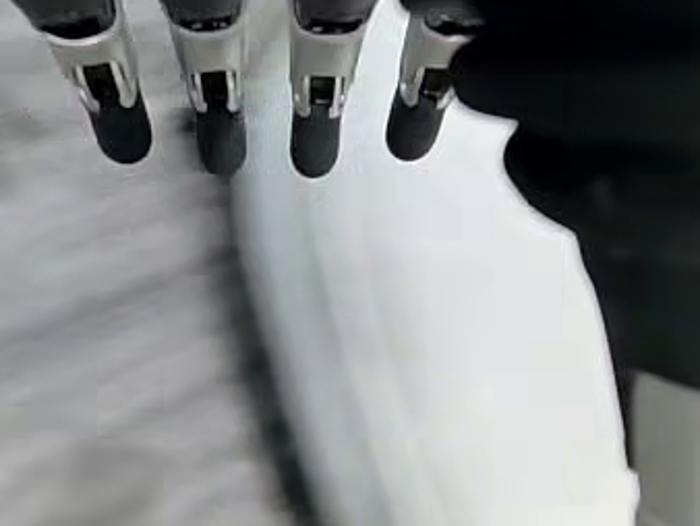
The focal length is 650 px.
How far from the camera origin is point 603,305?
80 mm

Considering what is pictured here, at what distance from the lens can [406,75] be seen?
162 millimetres

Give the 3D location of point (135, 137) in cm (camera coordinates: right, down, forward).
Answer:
(-6.0, -3.4, 17.9)

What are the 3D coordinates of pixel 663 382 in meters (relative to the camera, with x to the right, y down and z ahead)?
(0.037, 0.014, 0.078)

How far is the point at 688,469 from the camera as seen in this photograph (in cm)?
8.1

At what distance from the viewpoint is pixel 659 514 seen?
0.087 m

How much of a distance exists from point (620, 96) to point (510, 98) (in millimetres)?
12

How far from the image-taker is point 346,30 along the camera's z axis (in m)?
0.155

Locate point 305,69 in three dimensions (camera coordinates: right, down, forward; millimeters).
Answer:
(-12, -50, 173)

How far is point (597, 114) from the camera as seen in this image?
6.4cm

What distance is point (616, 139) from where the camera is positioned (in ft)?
0.215

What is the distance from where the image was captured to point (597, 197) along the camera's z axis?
7.0cm

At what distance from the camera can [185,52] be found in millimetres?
179
